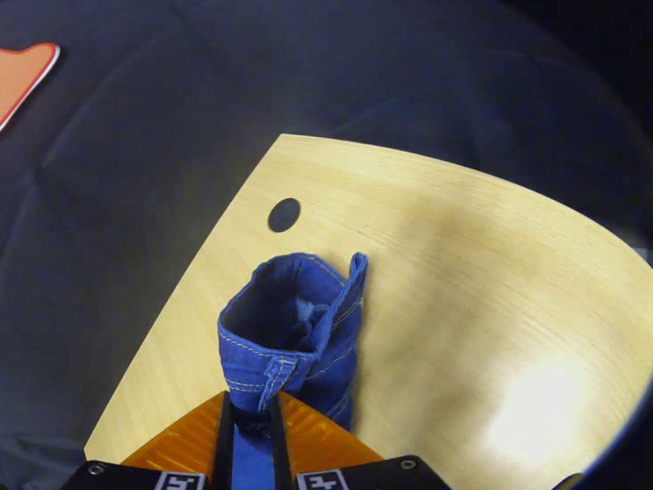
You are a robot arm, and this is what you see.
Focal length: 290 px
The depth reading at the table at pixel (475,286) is 23.1cm.
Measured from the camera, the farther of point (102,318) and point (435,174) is point (102,318).
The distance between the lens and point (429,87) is 47.5cm.
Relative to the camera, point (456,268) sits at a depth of 24.8cm.
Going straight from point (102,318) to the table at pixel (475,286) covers 54.7cm.
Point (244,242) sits 41.7cm from the camera.
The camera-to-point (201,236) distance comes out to 47.1cm.
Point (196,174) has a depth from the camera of 41.6cm.
